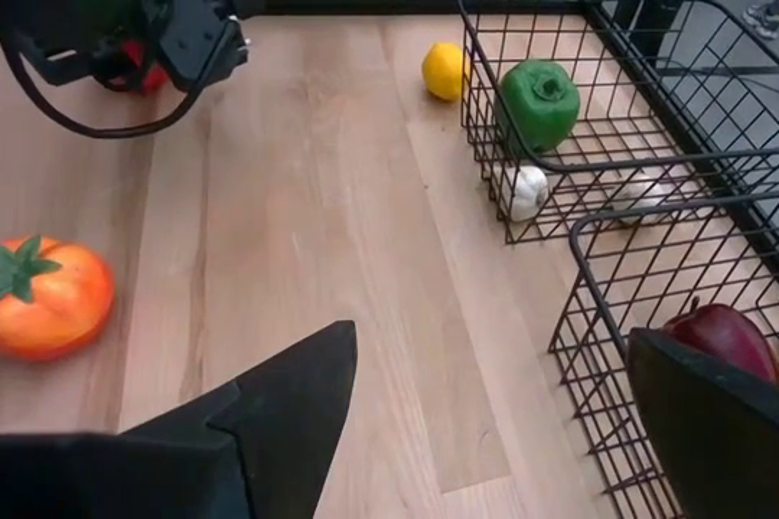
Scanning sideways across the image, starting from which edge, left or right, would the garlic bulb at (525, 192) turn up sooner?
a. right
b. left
a
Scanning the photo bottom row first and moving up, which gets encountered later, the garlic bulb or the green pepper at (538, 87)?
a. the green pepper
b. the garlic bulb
a
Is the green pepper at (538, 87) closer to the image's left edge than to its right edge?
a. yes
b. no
b
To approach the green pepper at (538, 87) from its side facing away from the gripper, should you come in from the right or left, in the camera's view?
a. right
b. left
a
